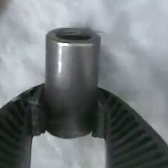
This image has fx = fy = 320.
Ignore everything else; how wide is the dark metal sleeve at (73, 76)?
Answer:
1.8 centimetres.
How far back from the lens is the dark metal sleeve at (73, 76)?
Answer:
10.9 centimetres.
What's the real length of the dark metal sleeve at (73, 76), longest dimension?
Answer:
4.0 centimetres.
